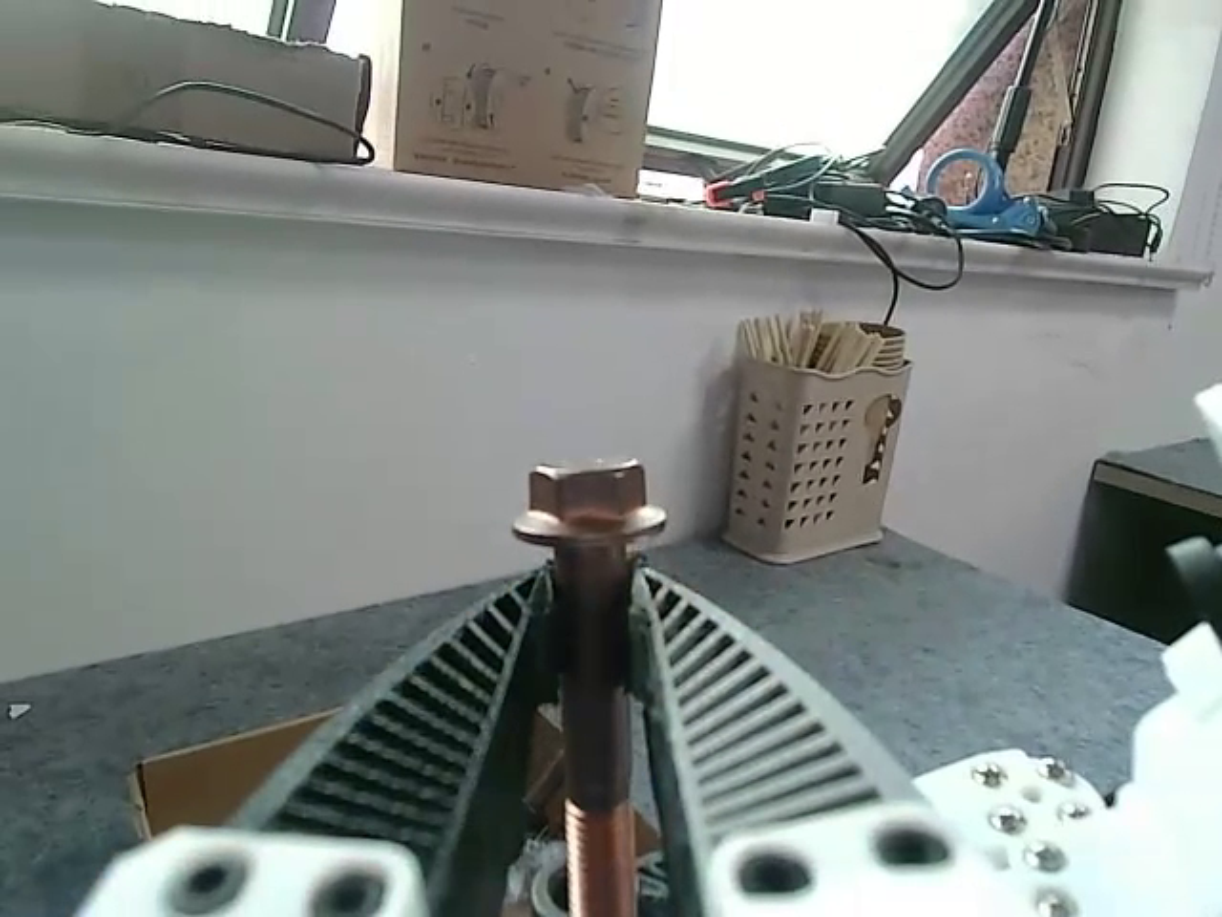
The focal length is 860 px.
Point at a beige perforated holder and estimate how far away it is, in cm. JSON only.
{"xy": [816, 438], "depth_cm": 61.9}
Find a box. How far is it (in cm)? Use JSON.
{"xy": [520, 94], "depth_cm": 51.7}
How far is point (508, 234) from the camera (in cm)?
49.0
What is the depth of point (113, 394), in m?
0.416
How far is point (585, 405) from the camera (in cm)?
59.1
